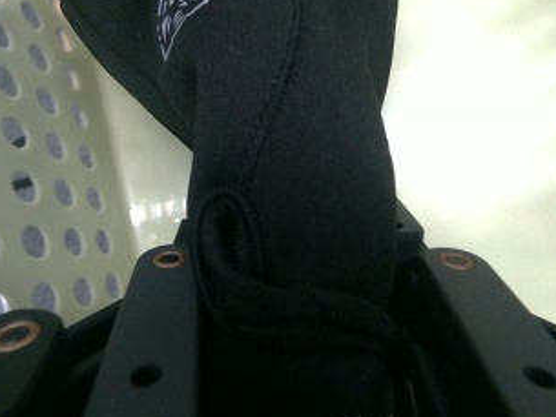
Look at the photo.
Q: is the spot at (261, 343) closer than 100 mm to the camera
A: Yes
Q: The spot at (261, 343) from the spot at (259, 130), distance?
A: 36 mm
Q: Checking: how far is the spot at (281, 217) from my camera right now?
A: 69 mm
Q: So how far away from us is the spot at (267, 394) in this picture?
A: 65 mm
